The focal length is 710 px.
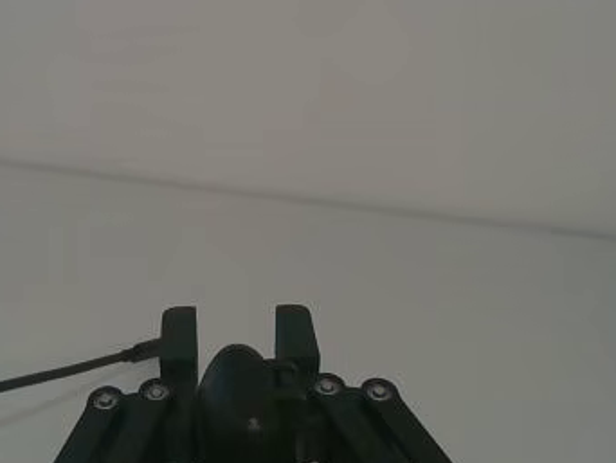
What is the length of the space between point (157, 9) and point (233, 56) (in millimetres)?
72

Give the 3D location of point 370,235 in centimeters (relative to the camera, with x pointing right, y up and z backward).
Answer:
(4.6, -0.2, -55.9)

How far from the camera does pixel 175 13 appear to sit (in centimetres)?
55.5

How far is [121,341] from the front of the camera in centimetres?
42.4

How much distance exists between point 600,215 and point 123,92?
1.332 ft

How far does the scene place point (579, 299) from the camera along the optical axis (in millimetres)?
507

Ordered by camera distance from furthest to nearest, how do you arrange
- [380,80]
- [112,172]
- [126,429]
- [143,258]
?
[112,172] > [380,80] > [143,258] > [126,429]

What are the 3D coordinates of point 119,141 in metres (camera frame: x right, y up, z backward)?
(-0.169, 0.081, -0.619)

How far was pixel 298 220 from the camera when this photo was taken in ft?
1.863

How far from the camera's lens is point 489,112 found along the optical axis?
1.875 ft

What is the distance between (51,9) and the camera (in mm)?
564

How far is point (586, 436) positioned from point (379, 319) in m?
0.132

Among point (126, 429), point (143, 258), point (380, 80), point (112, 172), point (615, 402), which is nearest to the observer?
point (126, 429)

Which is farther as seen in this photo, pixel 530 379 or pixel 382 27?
pixel 382 27

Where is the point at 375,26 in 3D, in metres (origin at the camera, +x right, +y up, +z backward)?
(0.051, 0.157, -0.546)

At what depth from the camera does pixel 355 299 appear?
48.5 centimetres

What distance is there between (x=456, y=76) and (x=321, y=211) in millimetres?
148

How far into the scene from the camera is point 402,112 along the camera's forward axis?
0.579 m

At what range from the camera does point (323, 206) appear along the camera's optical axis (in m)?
0.597

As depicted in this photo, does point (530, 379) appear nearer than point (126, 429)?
No

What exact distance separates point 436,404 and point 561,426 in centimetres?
6.4

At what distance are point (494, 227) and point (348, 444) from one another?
471mm

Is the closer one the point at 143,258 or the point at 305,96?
the point at 143,258
